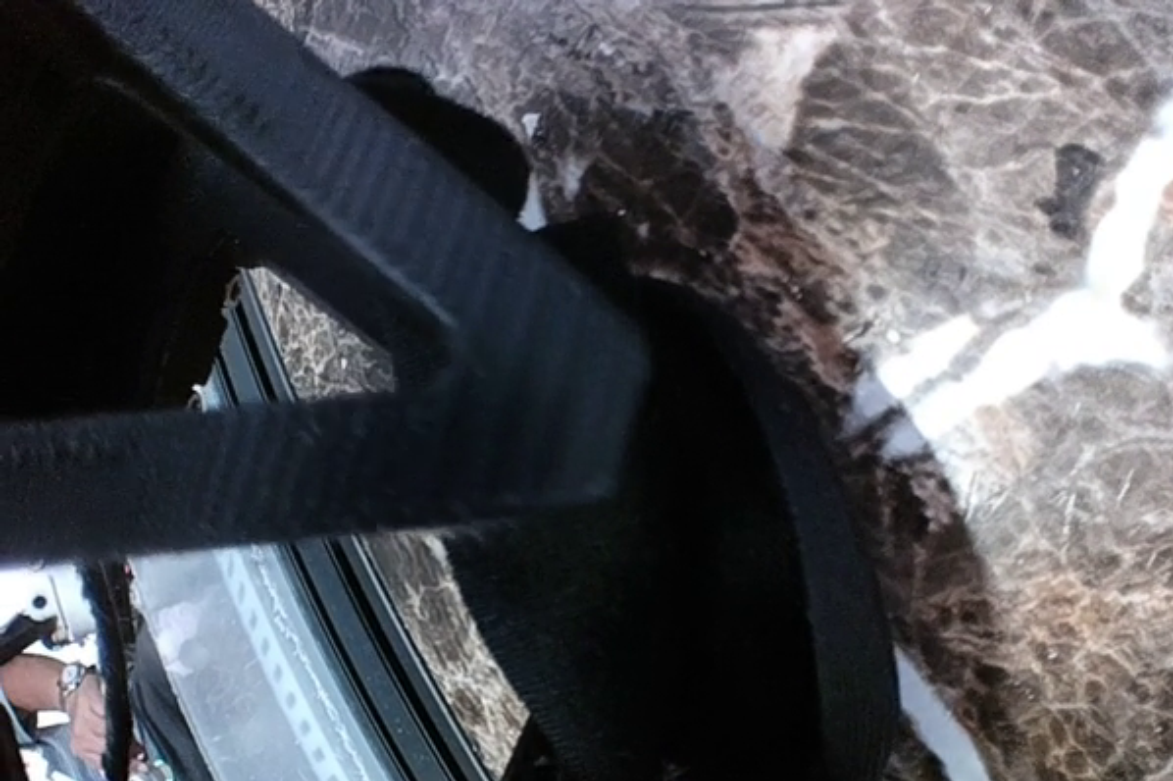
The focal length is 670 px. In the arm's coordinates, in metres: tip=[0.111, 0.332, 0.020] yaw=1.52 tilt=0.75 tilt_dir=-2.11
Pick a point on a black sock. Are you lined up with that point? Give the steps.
Black sock: pixel (746, 587)
Where the gripper would land if lowered straight down: (674, 671)
Gap right in the picture ≈ 0.015 m
Gap up in the picture ≈ 0.021 m
Picture right, in the arm's axes = (cos(yaw), sin(yaw)) = (cos(1.52), sin(1.52)) = (0.051, 0.999)
Picture up, in the arm's axes = (-sin(yaw), cos(yaw)) = (-0.999, 0.051)
Move = gap right * picture right + gap up * picture up = 0.015 * (0.051, 0.999) + 0.021 * (-0.999, 0.051) = (-0.020, 0.016) m
New position = tip + move = (0.111, 0.332) + (-0.020, 0.016) = (0.091, 0.348) m
Length of the move = sqrt((-0.020)^2 + 0.016^2) = 0.026 m
Lined up (within 0.02 m)? 0.026 >= 0.02, so no
